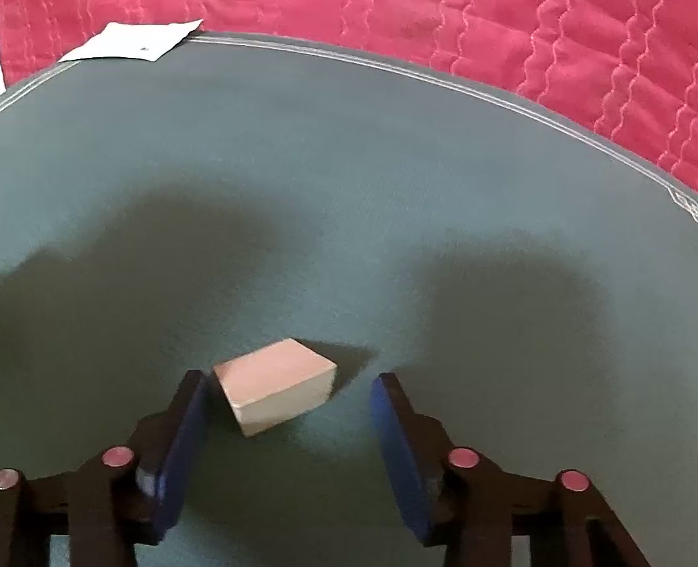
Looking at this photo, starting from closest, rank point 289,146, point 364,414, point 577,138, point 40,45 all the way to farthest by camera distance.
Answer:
point 364,414 < point 289,146 < point 577,138 < point 40,45

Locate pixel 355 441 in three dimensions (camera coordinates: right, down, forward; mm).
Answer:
(3, 50, 121)

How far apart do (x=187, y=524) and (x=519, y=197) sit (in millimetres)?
230

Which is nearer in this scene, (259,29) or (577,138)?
(577,138)

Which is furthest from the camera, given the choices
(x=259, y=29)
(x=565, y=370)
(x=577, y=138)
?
(x=259, y=29)

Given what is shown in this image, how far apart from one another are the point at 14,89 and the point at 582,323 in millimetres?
503

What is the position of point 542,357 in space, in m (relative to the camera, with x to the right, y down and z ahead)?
(0.083, 0.031, 0.152)

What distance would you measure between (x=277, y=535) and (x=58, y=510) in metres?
0.064

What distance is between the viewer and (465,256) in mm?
181

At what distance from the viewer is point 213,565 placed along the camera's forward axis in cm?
8.8

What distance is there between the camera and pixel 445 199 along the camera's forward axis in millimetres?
206

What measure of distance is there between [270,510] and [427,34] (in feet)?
1.367

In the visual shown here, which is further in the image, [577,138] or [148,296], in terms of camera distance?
[577,138]

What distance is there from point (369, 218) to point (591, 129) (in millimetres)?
341

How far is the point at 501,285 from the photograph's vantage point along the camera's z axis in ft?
0.569

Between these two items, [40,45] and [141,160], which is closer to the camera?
[141,160]

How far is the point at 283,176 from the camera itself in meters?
0.200

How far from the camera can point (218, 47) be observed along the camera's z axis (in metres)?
0.324

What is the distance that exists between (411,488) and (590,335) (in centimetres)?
13.3

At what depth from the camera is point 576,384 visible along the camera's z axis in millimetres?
145

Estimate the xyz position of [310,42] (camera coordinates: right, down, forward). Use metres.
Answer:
(-0.031, -0.246, 0.351)

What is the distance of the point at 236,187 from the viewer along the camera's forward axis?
7.47 inches

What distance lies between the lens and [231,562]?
0.090 metres
